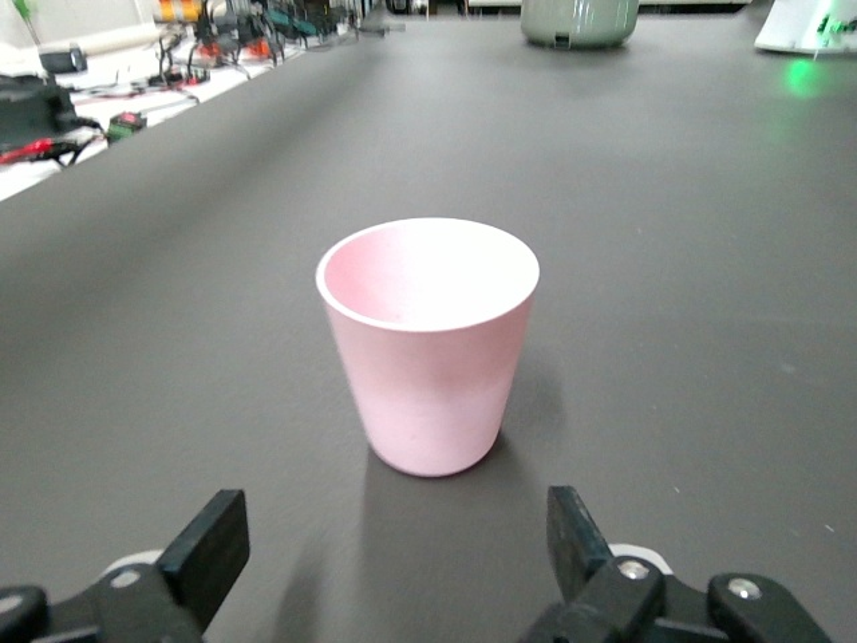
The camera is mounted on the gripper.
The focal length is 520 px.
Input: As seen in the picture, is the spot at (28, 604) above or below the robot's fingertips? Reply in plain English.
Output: In the picture, the spot at (28, 604) is below the robot's fingertips.
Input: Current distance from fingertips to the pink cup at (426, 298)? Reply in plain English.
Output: Distance is 0.094m.
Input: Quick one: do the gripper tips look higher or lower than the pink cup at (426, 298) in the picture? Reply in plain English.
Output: In the picture, the gripper tips appear lower than the pink cup at (426, 298).
